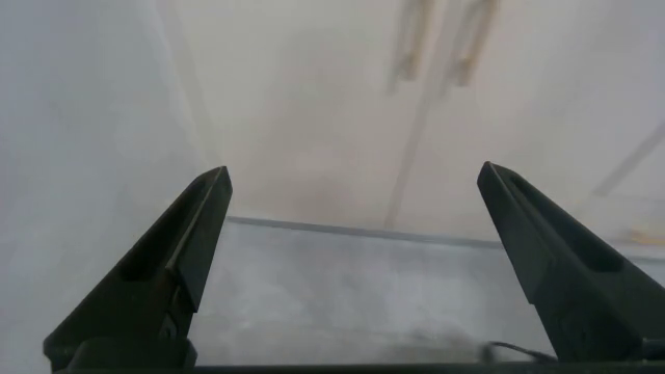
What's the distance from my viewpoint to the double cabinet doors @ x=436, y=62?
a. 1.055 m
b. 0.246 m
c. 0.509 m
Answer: c
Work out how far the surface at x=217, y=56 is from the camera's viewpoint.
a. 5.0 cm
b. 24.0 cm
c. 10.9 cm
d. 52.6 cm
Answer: d
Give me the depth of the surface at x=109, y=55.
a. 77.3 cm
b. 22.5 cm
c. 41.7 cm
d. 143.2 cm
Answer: c
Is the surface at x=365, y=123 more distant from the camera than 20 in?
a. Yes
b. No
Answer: a
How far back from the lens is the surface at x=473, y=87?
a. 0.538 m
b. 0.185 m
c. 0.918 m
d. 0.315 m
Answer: a
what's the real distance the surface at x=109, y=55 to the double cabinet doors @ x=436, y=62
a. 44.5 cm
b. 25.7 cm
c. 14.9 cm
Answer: a
